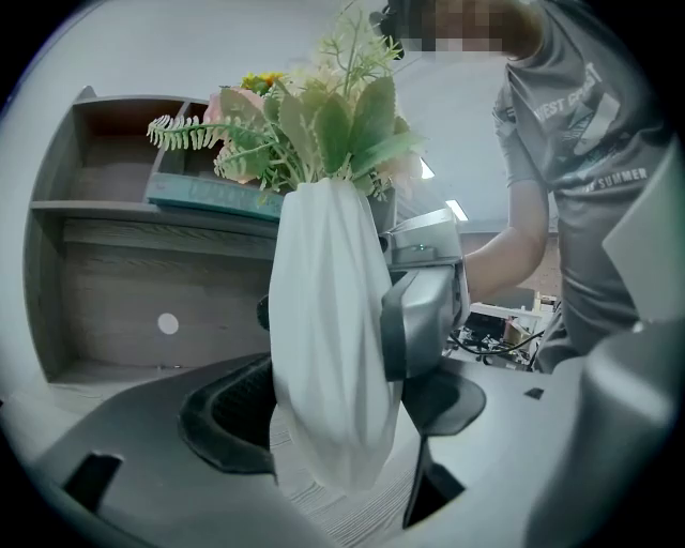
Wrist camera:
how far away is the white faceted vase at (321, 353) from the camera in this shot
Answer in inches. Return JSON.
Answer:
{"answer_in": 2.4}
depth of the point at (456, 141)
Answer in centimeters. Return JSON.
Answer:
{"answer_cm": 130.2}
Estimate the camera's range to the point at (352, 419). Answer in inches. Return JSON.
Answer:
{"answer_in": 2.2}
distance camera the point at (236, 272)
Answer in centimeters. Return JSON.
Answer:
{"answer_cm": 30.8}
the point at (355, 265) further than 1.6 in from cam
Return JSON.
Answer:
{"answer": true}
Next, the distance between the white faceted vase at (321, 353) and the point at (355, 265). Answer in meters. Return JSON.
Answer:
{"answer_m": 0.039}
